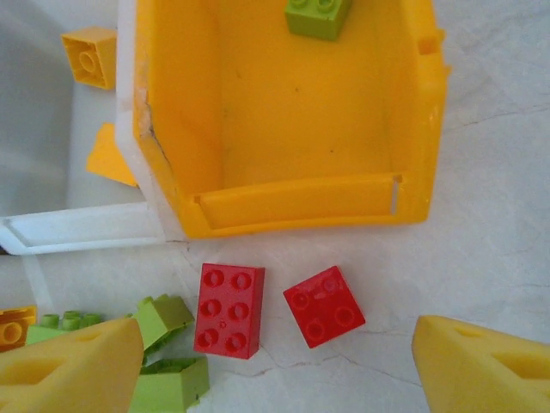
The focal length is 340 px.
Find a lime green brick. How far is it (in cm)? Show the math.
Position in the image: (320, 19)
Opposite edges: (287, 20), (345, 20)
Size in pixels = 345 - 287 = 58 px
Actual size: about 3.4 cm
Depth = focal length * actual size / size in pixels = 340 * 3.4 / 58 = 19.9 cm
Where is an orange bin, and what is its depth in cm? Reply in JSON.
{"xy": [268, 128], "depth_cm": 20.8}
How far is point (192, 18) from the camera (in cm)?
18.5
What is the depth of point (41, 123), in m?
0.22
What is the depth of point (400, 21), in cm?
12.9
